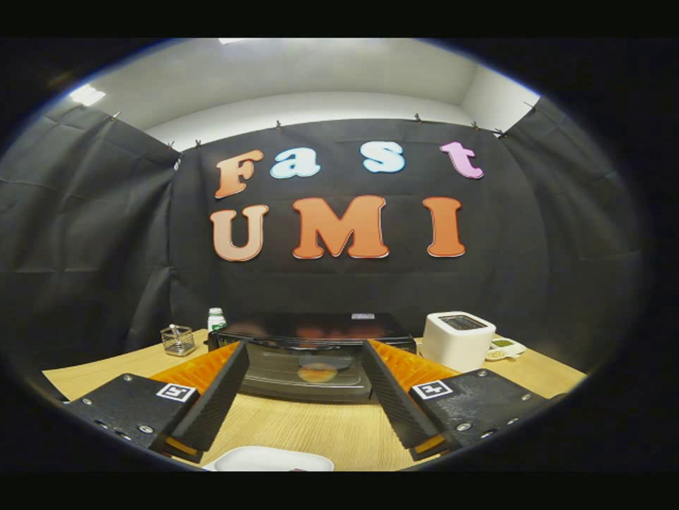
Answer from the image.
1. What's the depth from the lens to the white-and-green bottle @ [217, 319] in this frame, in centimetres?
55.6 cm.
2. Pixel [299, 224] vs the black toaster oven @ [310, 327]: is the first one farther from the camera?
Yes.
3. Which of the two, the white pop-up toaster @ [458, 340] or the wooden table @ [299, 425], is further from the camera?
The white pop-up toaster.
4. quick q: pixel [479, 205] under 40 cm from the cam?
No.
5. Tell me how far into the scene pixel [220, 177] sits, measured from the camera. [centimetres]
96.2 cm.
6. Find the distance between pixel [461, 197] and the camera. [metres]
0.825 m.
